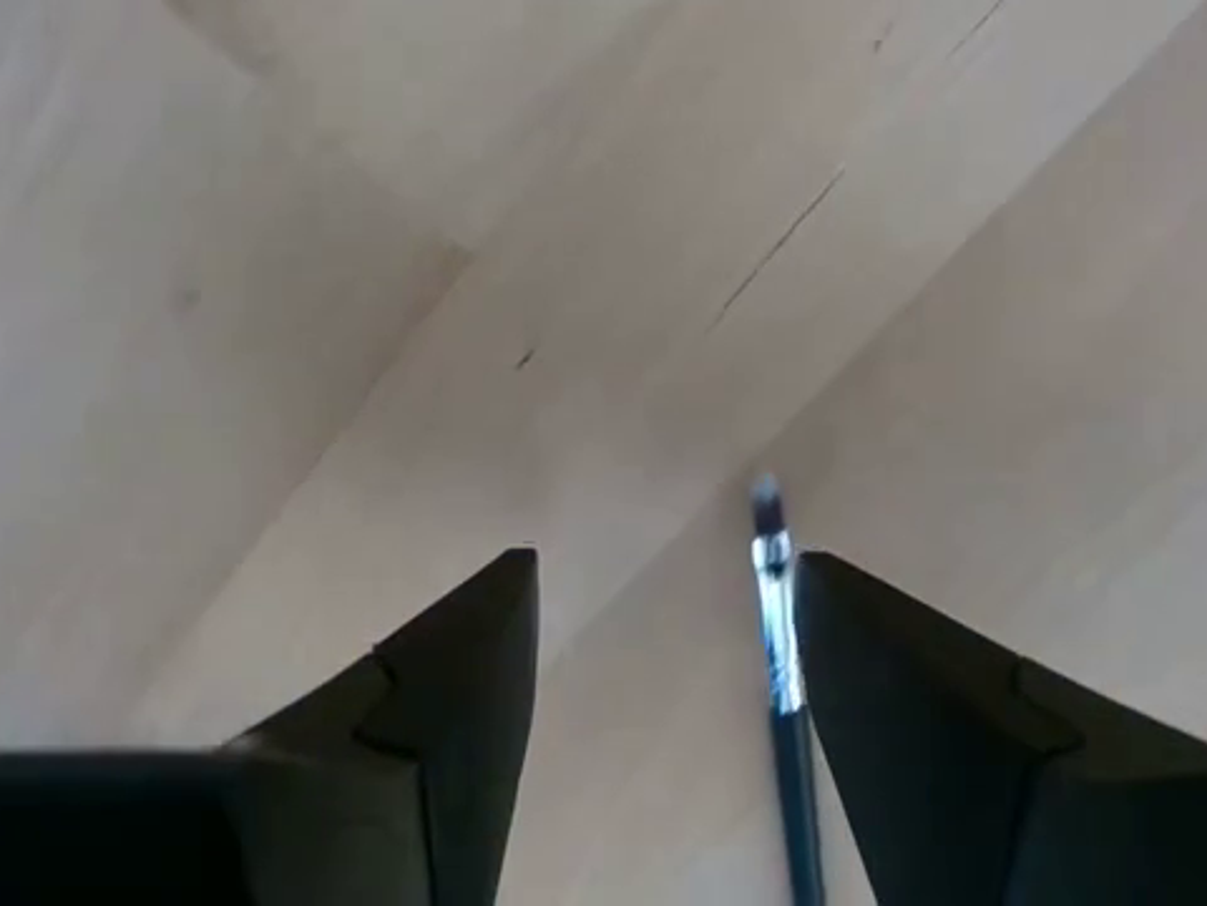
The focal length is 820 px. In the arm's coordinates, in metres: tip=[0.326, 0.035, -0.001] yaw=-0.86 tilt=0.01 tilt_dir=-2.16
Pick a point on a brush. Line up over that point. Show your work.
Brush: pixel (775, 627)
Spot straight below the gripper: (670, 540)
Offset right in the image ≈ 0.017 m
Offset up in the image ≈ -0.015 m
Image right, in the arm's axes = (cos(yaw), sin(yaw)) = (cos(-0.86), sin(-0.86)) = (0.652, -0.758)
Image up, in the arm's axes = (-sin(yaw), cos(yaw)) = (0.758, 0.652)
Move = offset right * image right + offset up * image up = 0.017 * (0.652, -0.758) + (-0.015) * (0.758, 0.652) = (0.000, -0.023) m
New position = tip + move = (0.326, 0.035) + (0.000, -0.023) = (0.326, 0.012) m
Length of the move = sqrt(0.000^2 + (-0.023)^2) = 0.023 m
Lined up to begin with (within 0.02 m)? 0.023 >= 0.02, so no
